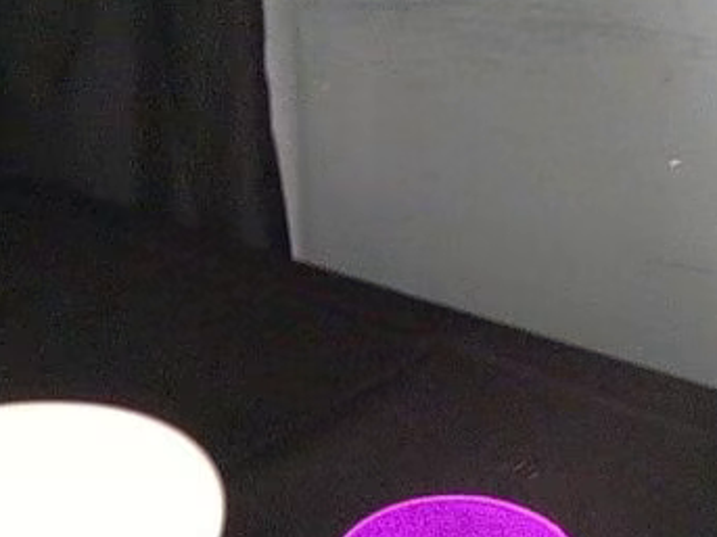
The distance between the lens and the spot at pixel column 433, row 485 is 34.5 centimeters.
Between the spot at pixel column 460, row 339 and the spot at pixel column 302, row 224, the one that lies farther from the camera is the spot at pixel column 302, row 224.
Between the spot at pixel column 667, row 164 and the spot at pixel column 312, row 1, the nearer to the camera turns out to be the spot at pixel column 667, row 164.
